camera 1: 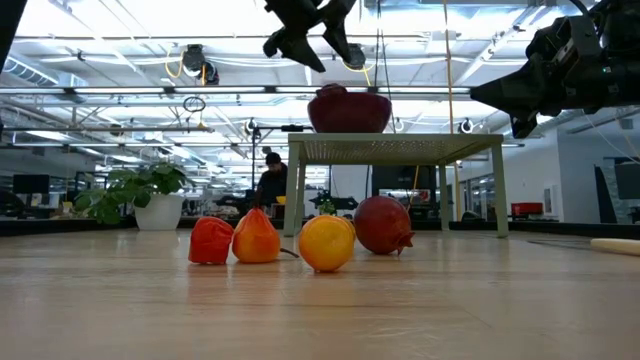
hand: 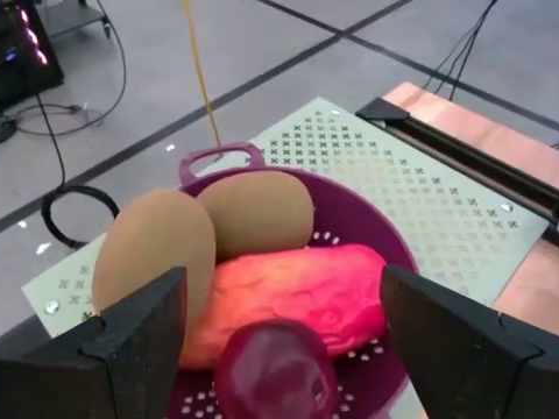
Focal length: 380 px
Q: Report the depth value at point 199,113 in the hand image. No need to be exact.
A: 77 inches
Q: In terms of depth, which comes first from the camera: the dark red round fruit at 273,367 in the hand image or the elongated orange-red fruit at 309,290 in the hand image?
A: the dark red round fruit
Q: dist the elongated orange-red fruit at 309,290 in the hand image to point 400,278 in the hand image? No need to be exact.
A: 3 inches
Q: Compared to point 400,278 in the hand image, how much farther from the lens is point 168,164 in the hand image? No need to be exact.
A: 64 inches
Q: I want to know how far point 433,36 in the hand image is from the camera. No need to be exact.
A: 101 inches
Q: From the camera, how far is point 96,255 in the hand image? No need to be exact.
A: 10 inches
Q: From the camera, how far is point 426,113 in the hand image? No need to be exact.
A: 25 inches
